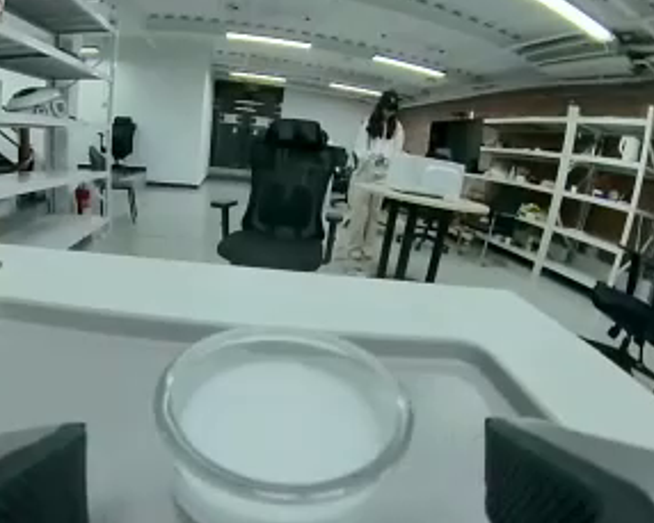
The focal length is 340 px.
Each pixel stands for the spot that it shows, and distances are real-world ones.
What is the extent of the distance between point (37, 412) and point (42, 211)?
11.097 ft

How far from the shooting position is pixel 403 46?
4209 millimetres

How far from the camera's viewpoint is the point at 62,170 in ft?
7.332

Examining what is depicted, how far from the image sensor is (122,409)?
0.415 feet

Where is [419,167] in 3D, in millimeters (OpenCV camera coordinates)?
(555, -559, 1999)

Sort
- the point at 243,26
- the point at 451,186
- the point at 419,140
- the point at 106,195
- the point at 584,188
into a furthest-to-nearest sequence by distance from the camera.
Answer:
the point at 419,140 > the point at 243,26 > the point at 584,188 > the point at 106,195 > the point at 451,186

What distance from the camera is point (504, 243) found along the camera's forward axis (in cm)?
389.6

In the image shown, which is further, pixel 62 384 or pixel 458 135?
pixel 458 135

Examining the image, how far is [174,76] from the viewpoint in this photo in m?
4.424

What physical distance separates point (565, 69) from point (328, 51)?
289.8cm

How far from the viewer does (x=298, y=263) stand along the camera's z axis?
137.3cm

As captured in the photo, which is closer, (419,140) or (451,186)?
(451,186)

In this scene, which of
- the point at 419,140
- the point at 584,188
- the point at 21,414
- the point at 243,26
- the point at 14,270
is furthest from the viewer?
the point at 419,140

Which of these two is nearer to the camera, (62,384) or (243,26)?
(62,384)

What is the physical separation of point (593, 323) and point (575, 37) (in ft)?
8.987

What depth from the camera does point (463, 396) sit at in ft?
0.596

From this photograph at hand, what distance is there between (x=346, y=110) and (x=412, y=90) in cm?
106.3

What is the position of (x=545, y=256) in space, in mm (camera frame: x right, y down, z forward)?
(2413, -55, 3503)

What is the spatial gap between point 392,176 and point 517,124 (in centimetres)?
269.9

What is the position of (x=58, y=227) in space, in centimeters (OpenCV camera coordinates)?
(-200.2, -26.5, 214.6)

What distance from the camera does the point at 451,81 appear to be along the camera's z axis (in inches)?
180.46

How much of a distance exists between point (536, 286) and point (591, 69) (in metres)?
2.489

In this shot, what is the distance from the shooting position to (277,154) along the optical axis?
1.688m
